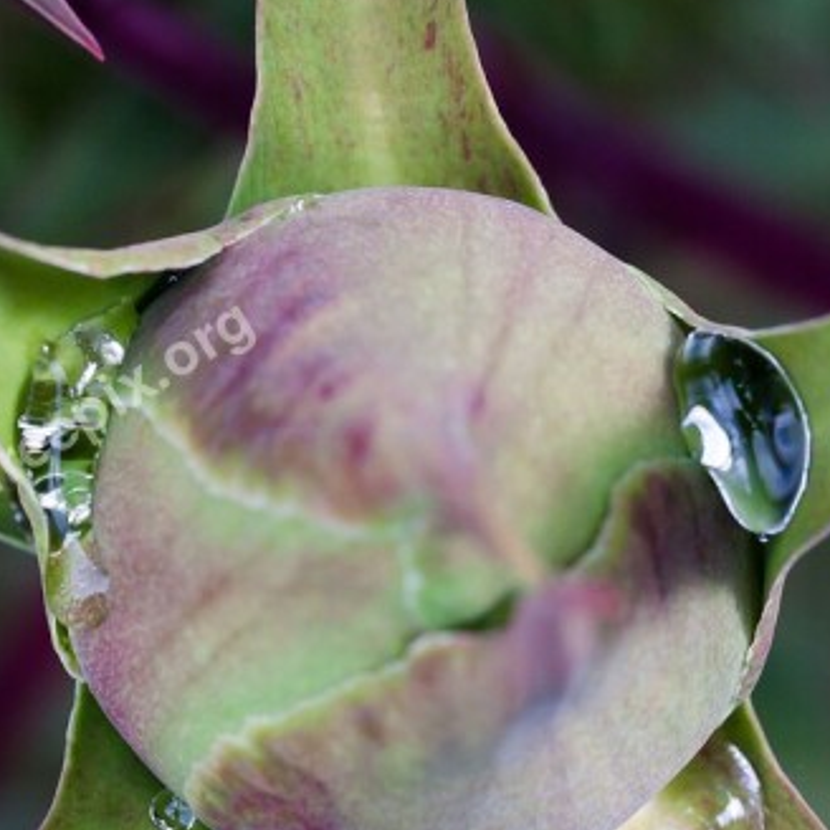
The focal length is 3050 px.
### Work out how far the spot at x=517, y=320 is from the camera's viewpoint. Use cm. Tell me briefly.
About 12.1 cm.

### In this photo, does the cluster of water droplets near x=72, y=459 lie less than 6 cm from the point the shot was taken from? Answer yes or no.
No

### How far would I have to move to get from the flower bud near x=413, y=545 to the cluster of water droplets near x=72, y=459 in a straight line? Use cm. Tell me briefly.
Straight line: 2.3 cm.

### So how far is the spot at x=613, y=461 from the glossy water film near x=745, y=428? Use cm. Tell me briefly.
I get 0.8 cm.

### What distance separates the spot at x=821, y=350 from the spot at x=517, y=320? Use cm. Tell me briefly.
roughly 1.3 cm

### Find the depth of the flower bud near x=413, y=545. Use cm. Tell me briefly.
It's roughly 11.3 cm from the lens.

